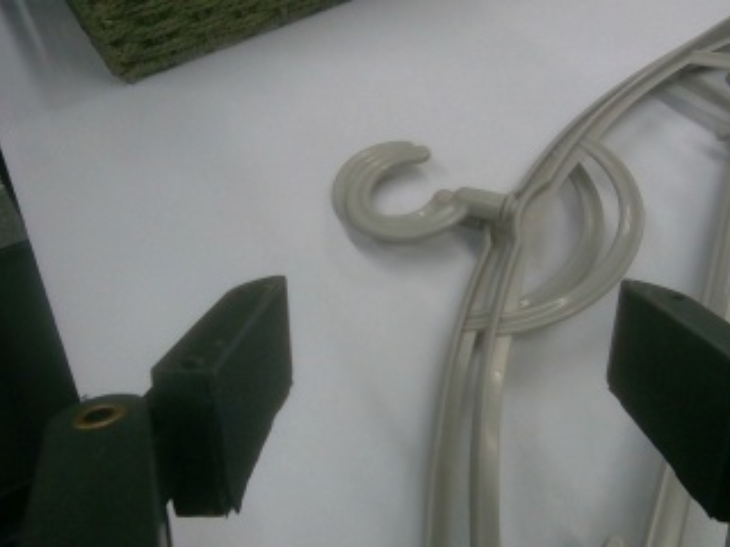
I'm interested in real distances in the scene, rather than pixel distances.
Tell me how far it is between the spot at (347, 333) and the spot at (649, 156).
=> 0.193 metres.
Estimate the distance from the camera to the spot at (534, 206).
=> 0.225 metres.
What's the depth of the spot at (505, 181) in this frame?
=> 0.258 metres.
